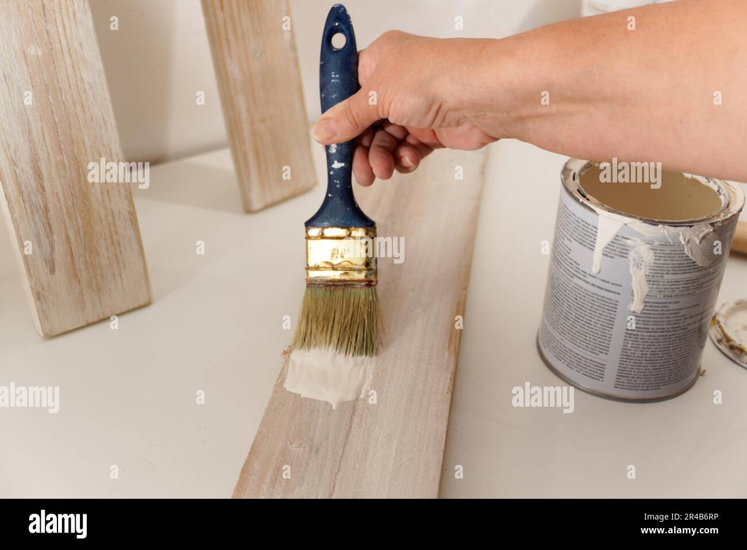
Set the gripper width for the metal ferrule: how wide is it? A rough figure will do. 5 cm
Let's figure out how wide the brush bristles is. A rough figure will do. 5 cm
